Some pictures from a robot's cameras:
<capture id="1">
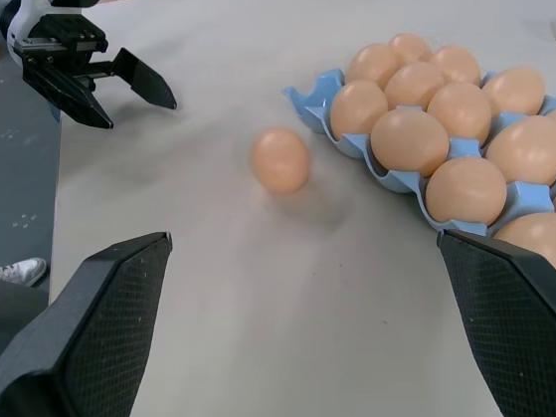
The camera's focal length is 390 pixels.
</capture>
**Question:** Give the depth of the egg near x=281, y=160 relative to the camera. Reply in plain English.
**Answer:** Depth: 254 mm.

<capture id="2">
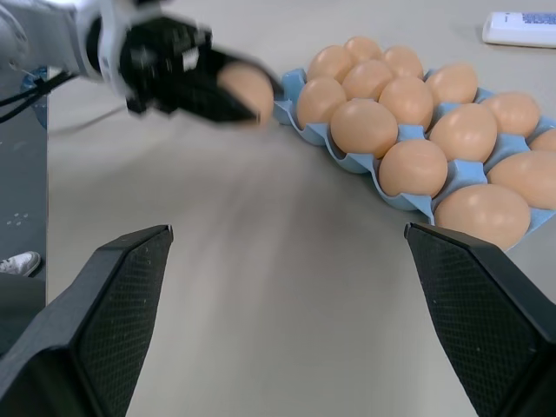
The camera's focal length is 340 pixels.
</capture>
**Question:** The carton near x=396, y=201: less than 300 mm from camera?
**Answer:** yes

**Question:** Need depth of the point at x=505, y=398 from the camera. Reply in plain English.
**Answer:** Its depth is about 61 mm.

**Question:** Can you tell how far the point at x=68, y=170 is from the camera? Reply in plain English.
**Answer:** 294 mm.

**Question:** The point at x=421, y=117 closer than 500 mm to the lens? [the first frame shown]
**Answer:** yes

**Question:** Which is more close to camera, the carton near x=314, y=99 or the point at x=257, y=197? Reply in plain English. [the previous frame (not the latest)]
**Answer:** Pretty sure it's the point at x=257, y=197.

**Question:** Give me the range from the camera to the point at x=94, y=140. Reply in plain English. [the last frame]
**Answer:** 324 mm from the camera.

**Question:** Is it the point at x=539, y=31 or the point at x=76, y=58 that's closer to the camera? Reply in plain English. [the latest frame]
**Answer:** The point at x=76, y=58, by the look of it.

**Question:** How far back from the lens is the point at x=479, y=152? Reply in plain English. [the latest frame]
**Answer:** 221 mm from the camera.

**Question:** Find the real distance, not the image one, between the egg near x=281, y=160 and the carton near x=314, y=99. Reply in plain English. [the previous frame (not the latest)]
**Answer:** It comes to 93 mm.

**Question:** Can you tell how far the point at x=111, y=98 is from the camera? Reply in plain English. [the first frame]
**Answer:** About 398 mm from the camera.

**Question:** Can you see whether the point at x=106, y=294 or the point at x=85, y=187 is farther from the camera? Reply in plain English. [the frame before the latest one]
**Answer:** The farther one is the point at x=85, y=187.

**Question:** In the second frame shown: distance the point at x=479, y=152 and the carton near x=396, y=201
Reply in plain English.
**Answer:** The distance is about 64 mm.

